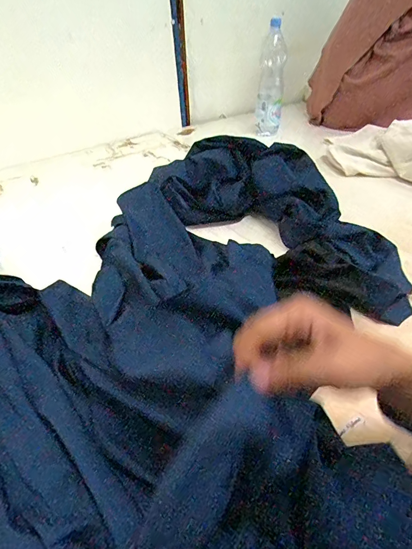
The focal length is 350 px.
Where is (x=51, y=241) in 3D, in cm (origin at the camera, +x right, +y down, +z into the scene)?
(-32.1, -6.8, 73.8)

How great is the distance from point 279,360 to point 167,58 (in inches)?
49.64

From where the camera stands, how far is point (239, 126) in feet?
4.351

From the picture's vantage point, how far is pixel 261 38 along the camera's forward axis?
106.9cm

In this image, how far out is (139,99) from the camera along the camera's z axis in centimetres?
127.5

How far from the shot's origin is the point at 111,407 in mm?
395

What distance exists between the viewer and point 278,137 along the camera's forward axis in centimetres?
120.8

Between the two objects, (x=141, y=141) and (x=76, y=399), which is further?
(x=141, y=141)

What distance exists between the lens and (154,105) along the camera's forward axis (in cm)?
128.4

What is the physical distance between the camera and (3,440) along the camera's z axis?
0.371m

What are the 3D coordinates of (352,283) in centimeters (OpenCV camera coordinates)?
(22.7, 1.4, 55.0)

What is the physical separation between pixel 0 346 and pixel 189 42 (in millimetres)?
1229

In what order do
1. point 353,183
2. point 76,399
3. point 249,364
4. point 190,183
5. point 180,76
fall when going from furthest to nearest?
point 180,76
point 353,183
point 190,183
point 76,399
point 249,364

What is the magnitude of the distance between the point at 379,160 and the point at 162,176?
0.573 meters

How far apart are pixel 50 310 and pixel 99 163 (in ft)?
2.270

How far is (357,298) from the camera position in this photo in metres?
0.542

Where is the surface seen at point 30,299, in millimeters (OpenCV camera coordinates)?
(-258, 37, 521)

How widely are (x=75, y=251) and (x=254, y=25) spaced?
2.862 feet

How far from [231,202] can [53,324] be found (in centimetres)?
43.7

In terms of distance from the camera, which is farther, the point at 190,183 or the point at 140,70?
the point at 140,70

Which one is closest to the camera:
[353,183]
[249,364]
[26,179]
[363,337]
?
[249,364]

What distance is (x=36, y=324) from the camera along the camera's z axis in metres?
0.481

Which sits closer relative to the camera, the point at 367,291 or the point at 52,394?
the point at 52,394
